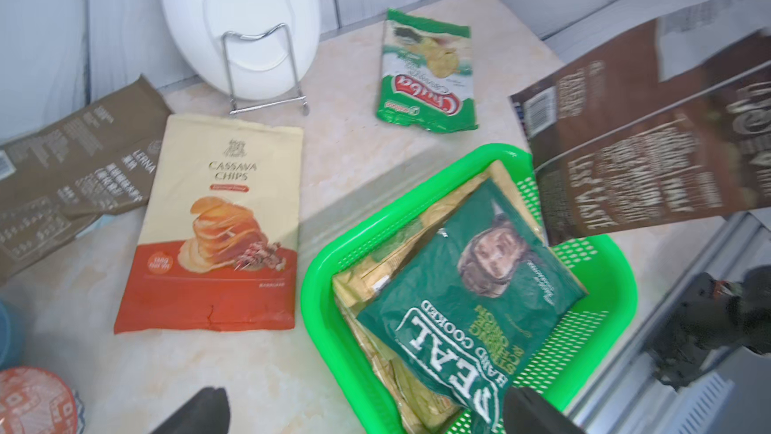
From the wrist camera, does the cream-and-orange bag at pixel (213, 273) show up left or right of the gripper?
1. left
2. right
1. left
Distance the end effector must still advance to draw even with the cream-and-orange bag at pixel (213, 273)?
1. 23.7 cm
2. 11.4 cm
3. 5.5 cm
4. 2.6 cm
1. 23.7 cm
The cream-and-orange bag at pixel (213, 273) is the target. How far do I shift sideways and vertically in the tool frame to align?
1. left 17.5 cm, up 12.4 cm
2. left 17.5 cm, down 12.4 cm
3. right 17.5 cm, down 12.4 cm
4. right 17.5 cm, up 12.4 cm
2. left 17.5 cm, down 12.4 cm
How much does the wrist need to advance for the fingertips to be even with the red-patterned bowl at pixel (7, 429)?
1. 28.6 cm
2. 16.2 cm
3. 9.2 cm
3. 9.2 cm
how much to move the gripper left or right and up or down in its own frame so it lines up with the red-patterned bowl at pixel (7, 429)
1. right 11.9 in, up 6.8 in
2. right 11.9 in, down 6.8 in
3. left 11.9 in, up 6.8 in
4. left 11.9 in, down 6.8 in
4. left 11.9 in, down 6.8 in
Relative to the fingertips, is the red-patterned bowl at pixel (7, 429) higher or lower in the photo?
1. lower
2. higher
1. lower
